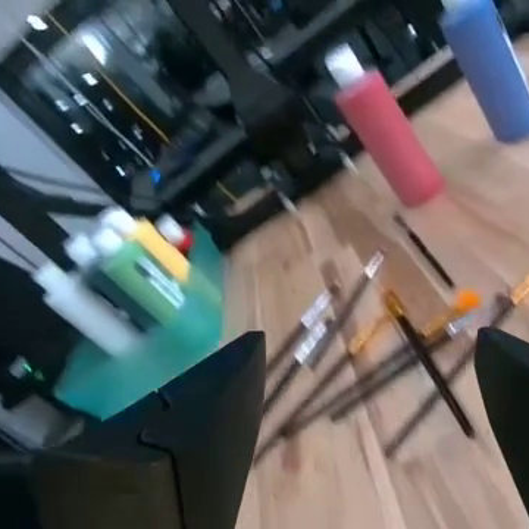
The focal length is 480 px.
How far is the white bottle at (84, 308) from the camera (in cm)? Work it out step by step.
Physical size ≈ 4.3 cm
Opposite edges: (70, 324), (95, 297)
Apparent size = √((95 - 70)² + (324 - 297)²) = 37 px
Depth = focal length · physical size / apparent size = 480 · 4.3 / 37 = 55.8 cm
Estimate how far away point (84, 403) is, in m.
0.515
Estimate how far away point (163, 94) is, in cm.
356.0
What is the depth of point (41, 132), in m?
3.428
